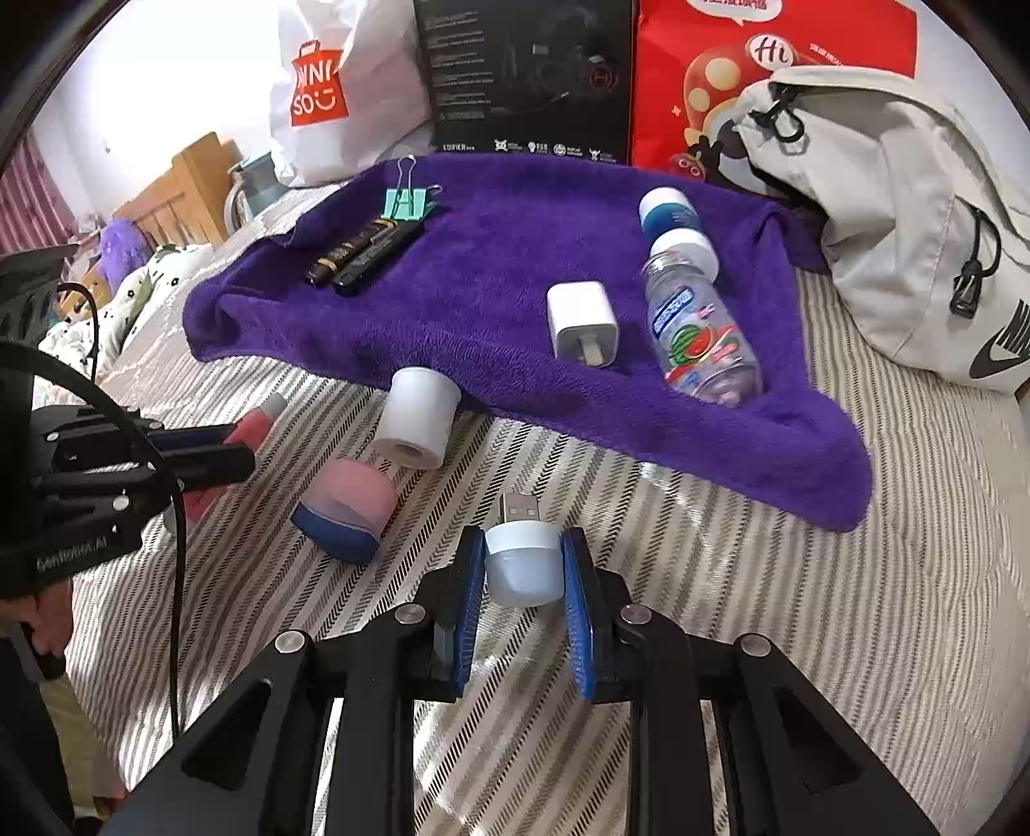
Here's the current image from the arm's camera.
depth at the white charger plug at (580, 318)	6 inches
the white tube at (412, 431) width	1 inch
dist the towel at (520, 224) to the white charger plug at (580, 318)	5 inches
